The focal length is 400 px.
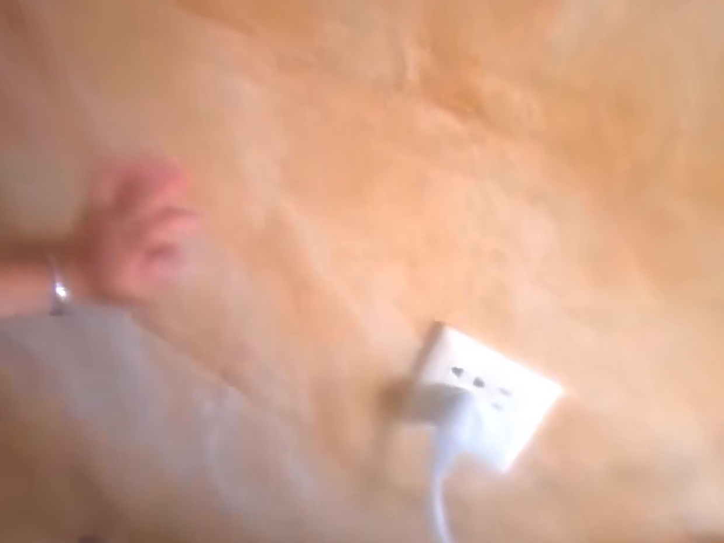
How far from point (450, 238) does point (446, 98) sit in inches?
3.66

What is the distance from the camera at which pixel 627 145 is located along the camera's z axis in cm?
23.4

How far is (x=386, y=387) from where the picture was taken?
1.063 feet

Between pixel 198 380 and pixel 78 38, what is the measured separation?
36.0cm

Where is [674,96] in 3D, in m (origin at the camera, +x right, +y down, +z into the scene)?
(0.171, -0.096, 0.220)

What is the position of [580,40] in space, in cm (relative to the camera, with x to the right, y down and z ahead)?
(12.2, -12.9, 22.5)

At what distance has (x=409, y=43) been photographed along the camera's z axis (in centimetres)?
25.5

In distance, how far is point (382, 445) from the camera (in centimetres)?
34.0

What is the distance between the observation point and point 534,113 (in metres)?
0.25

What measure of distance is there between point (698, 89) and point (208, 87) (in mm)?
333

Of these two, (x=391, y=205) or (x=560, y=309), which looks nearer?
(x=560, y=309)

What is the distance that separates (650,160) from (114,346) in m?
0.52

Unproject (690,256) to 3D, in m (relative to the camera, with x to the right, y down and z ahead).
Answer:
(0.187, -0.008, 0.230)

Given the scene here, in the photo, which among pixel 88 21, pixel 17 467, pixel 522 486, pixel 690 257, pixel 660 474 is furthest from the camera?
pixel 17 467

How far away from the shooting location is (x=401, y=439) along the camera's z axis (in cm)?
32.8

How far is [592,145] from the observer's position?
9.51 inches

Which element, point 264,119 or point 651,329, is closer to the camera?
point 651,329

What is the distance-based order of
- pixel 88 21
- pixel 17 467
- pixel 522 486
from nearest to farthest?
pixel 522 486 → pixel 88 21 → pixel 17 467

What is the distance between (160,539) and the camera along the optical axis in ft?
1.67

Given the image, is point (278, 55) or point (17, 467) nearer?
point (278, 55)

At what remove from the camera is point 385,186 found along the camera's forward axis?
0.30 meters

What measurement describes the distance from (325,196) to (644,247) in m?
0.22

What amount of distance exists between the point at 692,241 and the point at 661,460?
14.4 cm
